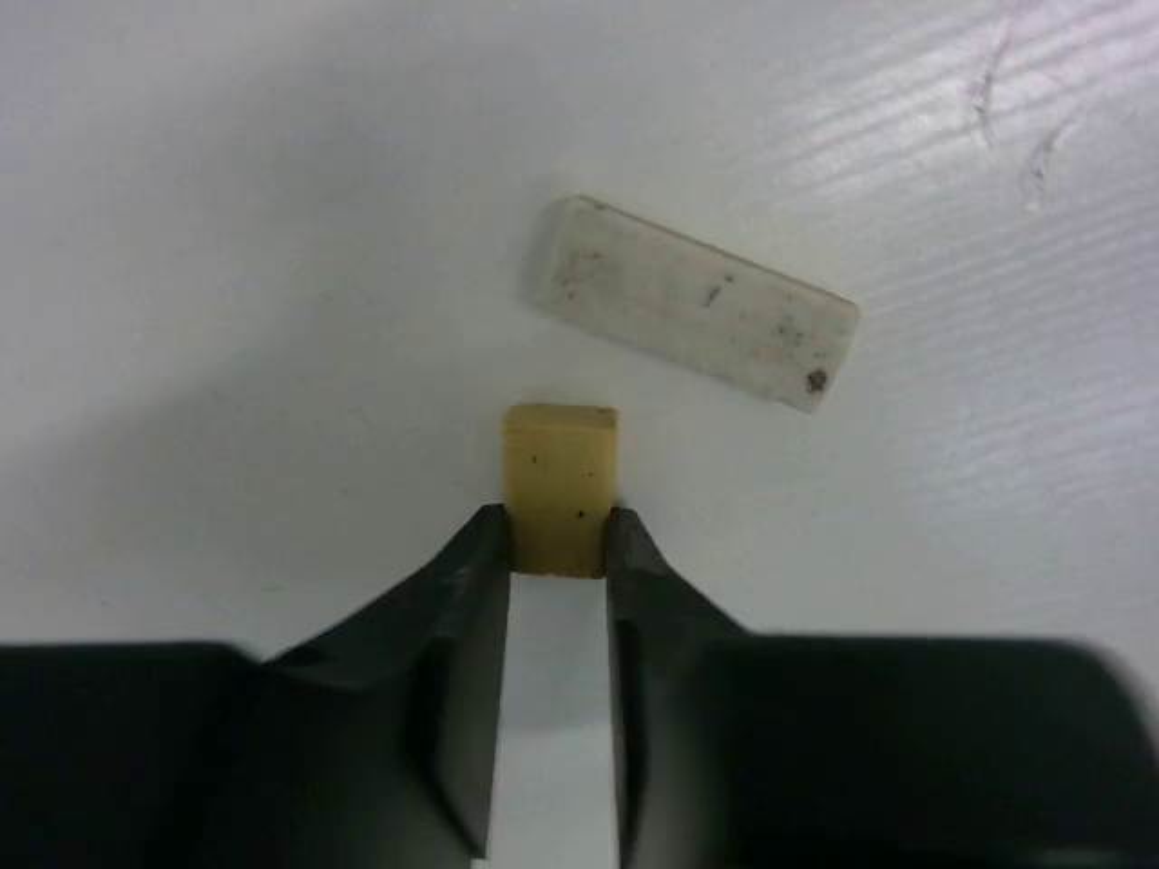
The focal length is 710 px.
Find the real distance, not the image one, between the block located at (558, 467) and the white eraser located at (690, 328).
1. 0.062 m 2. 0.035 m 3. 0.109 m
2.
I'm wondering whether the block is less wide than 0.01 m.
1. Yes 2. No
2.
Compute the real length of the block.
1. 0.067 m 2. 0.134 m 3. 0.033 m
3.
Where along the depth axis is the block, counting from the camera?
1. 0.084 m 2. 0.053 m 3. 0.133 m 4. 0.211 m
3.
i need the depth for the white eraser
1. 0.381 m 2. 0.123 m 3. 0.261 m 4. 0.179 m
2.
